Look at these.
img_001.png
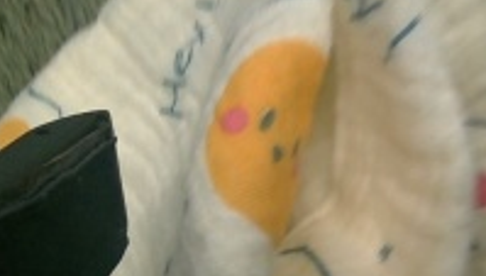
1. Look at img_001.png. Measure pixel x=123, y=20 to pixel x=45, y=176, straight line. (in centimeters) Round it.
Taking depth into account, pixel x=123, y=20 and pixel x=45, y=176 are 9 cm apart.
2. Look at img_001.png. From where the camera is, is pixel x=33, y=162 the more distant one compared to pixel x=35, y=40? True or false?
false
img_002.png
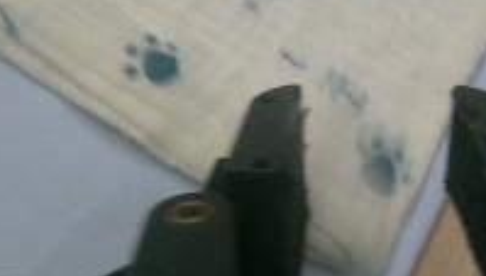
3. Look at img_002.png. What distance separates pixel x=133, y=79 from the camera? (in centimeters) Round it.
Relative to the camera, pixel x=133, y=79 sits at a depth of 15 cm.
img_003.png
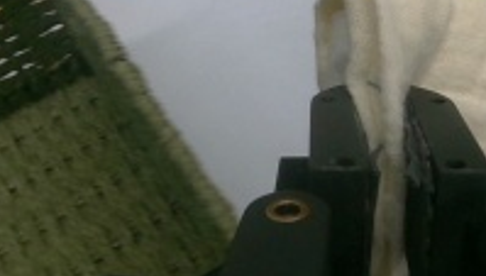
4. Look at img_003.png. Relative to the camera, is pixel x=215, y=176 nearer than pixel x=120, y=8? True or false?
true
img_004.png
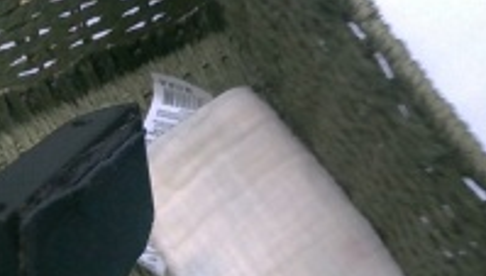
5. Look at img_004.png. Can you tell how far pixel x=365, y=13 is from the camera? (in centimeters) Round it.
Judging by eye, pixel x=365, y=13 is 13 cm from the camera.
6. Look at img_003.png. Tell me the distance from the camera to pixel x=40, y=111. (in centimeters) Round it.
From the lens, pixel x=40, y=111 is about 30 cm away.
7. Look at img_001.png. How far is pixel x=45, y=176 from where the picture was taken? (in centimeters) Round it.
Seen from the camera, pixel x=45, y=176 lies at a depth of 8 cm.
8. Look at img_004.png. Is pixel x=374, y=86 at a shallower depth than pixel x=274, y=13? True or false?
true
